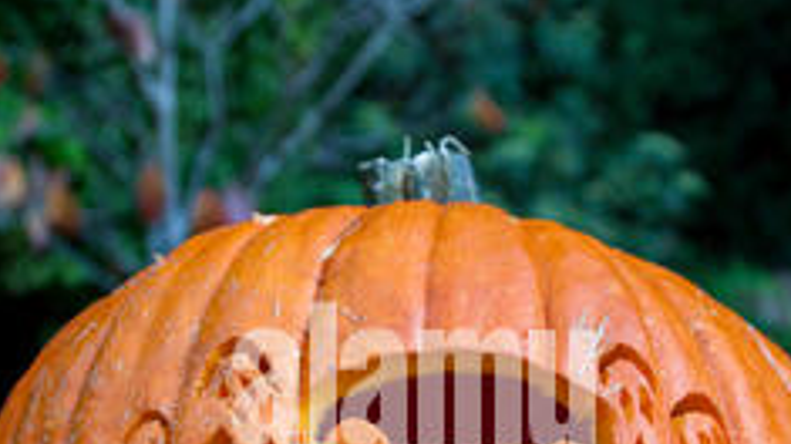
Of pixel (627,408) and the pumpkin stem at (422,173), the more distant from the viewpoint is the pumpkin stem at (422,173).
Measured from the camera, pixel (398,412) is 680 millimetres away.
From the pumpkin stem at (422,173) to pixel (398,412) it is 133 millimetres.
